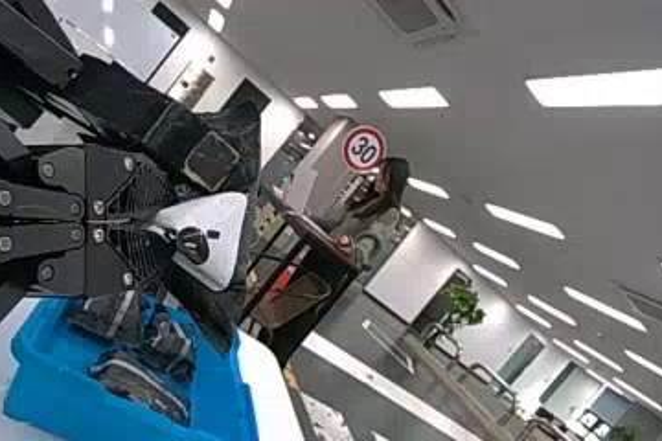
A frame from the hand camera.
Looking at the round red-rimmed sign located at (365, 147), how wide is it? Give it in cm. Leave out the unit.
41.4
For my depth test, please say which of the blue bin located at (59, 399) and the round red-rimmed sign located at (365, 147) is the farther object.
round red-rimmed sign
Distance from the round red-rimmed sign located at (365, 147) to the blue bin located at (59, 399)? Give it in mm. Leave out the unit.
3659
